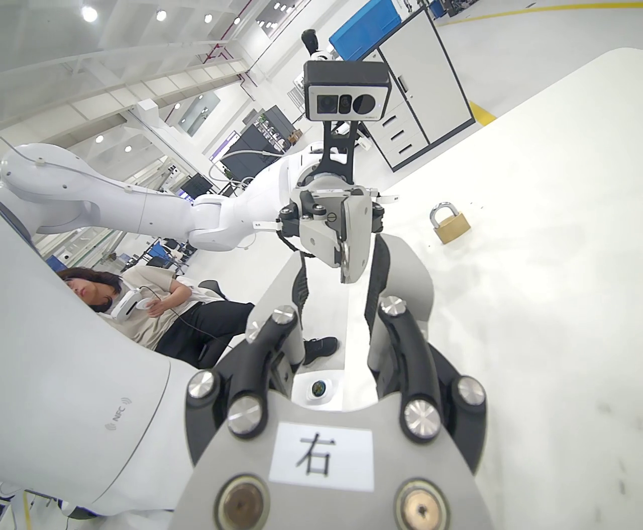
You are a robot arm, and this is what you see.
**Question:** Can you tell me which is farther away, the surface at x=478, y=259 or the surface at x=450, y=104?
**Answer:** surface at x=450, y=104

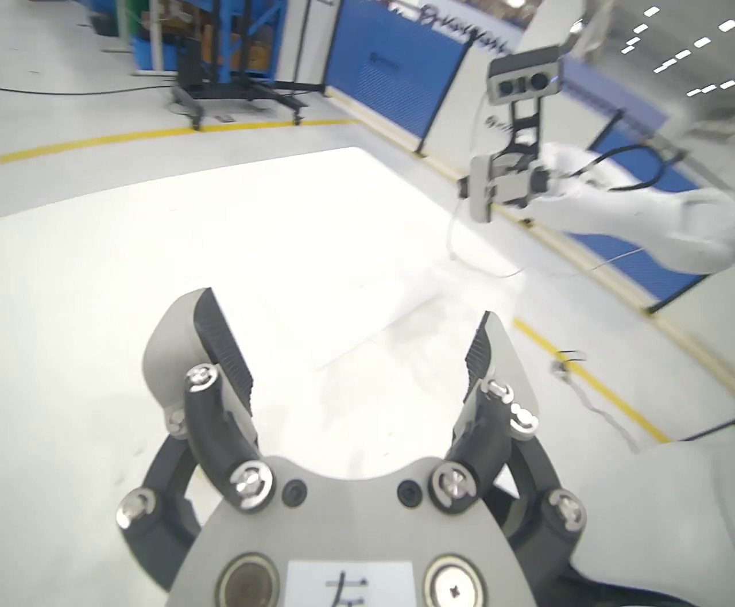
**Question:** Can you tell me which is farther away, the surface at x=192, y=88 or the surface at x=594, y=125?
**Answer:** surface at x=594, y=125

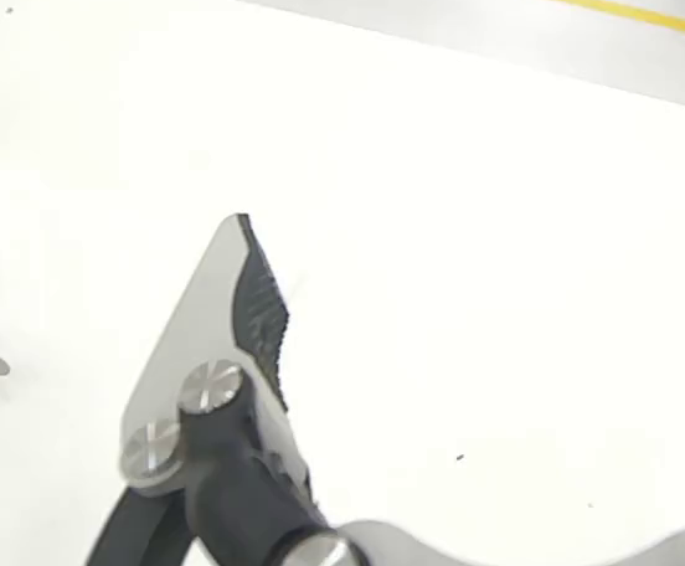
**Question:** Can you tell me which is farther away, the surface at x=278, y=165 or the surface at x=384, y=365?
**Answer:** surface at x=278, y=165

